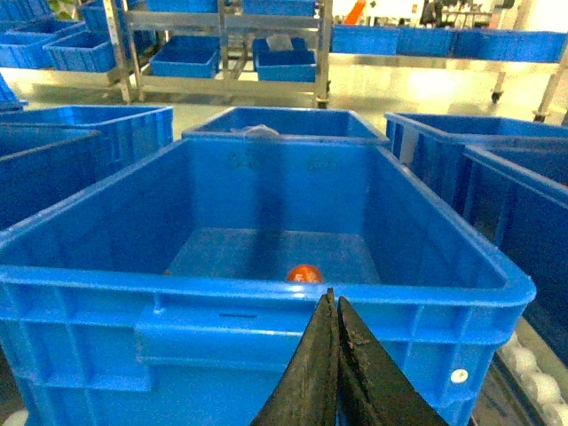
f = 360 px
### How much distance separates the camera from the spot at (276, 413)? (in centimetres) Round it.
approx. 6 cm

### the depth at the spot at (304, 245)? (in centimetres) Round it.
approx. 58 cm

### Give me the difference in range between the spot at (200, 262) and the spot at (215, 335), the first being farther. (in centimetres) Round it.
approx. 34 cm

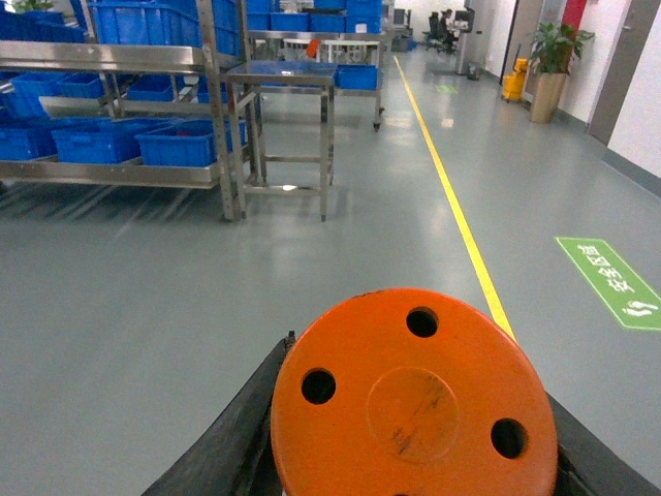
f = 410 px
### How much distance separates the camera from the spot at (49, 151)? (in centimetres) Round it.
approx. 227 cm

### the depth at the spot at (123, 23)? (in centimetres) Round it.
approx. 177 cm

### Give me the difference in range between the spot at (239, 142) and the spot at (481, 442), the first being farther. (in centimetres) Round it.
approx. 217 cm

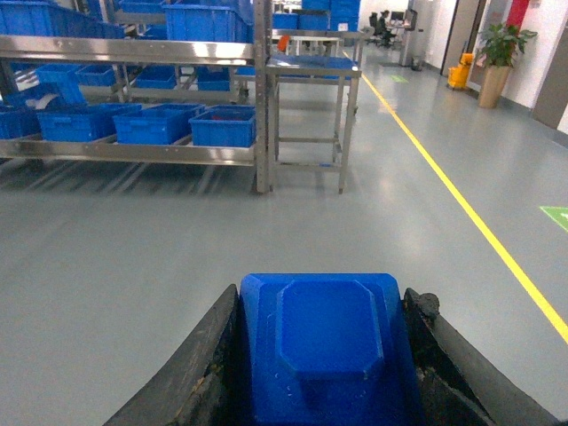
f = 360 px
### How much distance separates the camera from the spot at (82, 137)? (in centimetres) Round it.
approx. 215 cm

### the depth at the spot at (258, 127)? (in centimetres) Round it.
approx. 214 cm

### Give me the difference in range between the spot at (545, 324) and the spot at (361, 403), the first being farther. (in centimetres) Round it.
approx. 139 cm

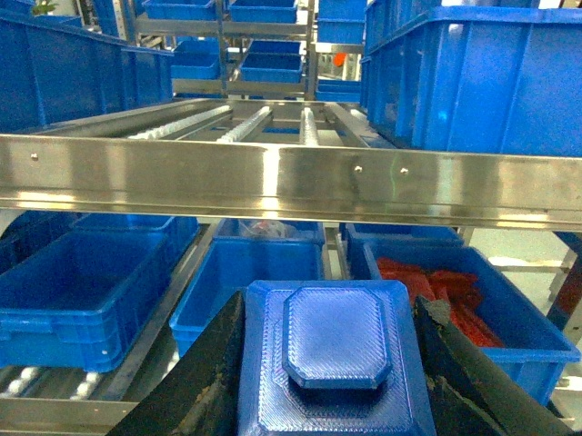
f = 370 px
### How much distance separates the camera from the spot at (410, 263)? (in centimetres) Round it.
approx. 113 cm

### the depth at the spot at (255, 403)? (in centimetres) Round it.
approx. 7 cm

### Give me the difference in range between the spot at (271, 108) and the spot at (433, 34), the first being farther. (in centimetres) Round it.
approx. 90 cm

